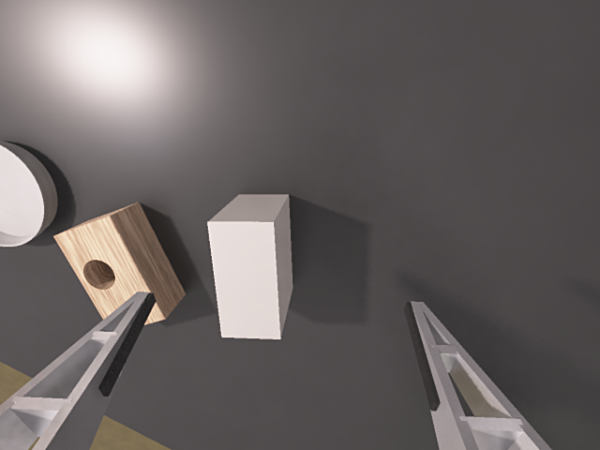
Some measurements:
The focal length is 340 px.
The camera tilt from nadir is 20 degrees.
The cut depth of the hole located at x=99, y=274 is 20 mm.
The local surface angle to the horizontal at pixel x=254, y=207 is 90 degrees.
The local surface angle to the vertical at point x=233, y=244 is 90 degrees.
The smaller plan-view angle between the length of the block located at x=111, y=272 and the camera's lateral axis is 70 degrees.
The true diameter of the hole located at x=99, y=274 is 23 mm.
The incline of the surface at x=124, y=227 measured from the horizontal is 90 degrees.
